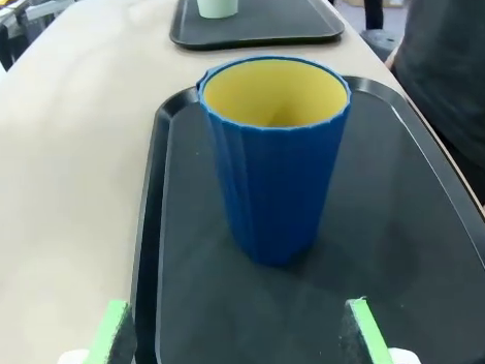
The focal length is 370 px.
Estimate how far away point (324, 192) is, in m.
0.230
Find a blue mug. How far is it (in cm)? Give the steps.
Position in the image: (277, 111)
Endpoints: (265, 55), (310, 245)
Size in pixels = √((310 − 265)² + (245 − 55)²) = 195 px
Actual size ≈ 13.1 cm
Depth = focal length × actual size ÷ size in pixels = 370 × 13.1 ÷ 195 = 24.9 cm
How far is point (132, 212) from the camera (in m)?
0.300
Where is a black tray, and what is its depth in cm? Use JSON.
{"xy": [237, 354], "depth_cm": 21.6}
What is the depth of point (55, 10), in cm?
147.5
